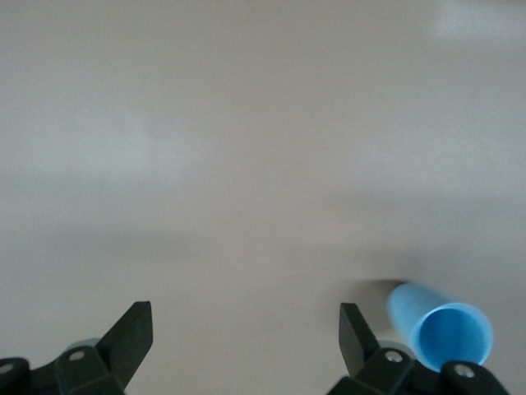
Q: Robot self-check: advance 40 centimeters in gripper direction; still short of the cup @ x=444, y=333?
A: No
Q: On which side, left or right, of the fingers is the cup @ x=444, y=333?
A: Right
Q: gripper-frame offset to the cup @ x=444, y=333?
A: 22.2 centimeters to the right, 11.3 centimeters down and 20.1 centimeters forward
